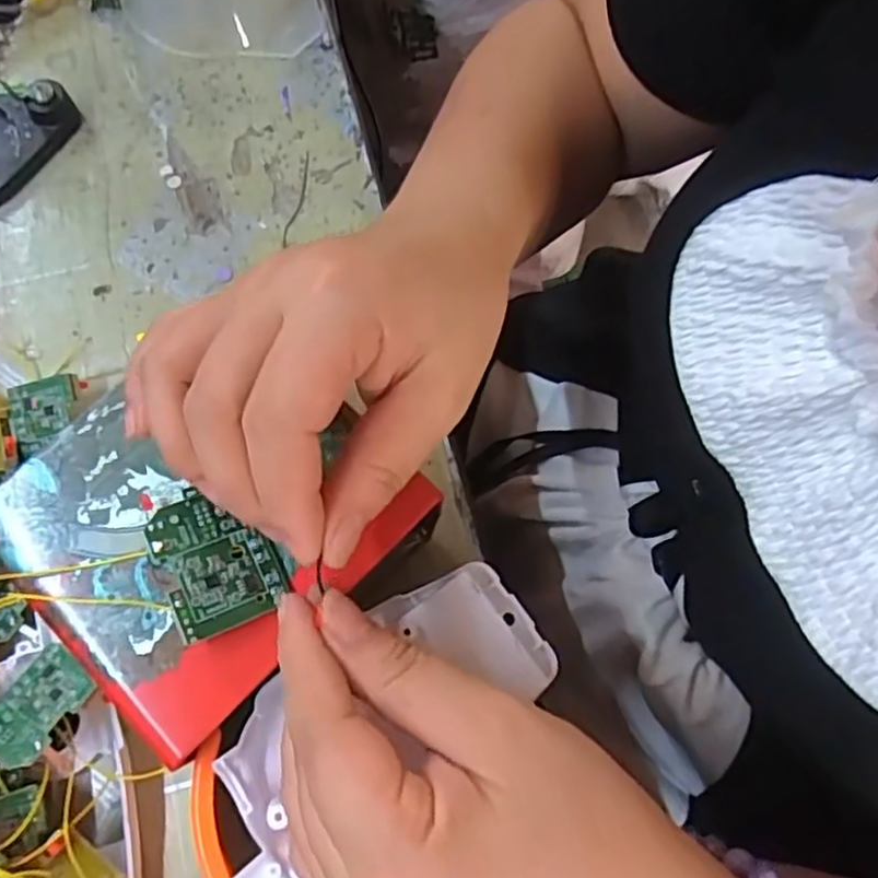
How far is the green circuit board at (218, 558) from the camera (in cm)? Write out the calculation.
Endpoints: (189, 491), (244, 623)
Physical size ~ 4.4 cm
Apparent size = sqrt((244 - 189)**2 + (623 - 491)**2) = 143 px
Focal length ~ 730 px
Depth = focal length * physical size / apparent size = 730 * 4.4 / 143 = 22.5 cm
